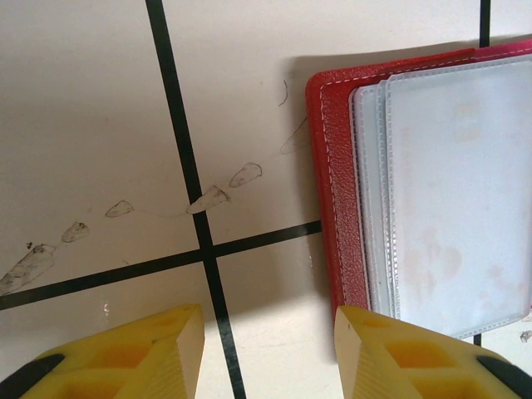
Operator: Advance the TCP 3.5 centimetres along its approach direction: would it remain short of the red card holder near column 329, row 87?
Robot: No
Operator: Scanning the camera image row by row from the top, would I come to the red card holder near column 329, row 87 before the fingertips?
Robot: Yes
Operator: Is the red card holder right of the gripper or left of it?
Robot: Right
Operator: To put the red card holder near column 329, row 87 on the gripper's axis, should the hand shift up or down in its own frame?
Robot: Up
